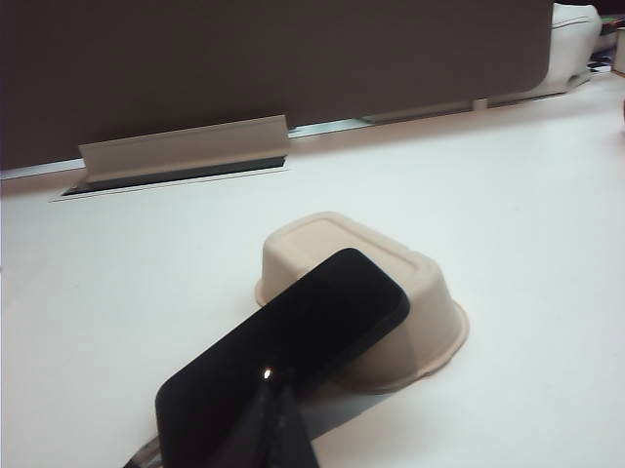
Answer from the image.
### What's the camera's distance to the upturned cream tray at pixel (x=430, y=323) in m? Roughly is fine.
0.29

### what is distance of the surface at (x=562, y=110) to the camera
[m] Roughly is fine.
0.68

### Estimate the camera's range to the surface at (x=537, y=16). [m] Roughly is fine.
0.65

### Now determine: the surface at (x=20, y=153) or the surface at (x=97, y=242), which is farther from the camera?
surface at (x=20, y=153)

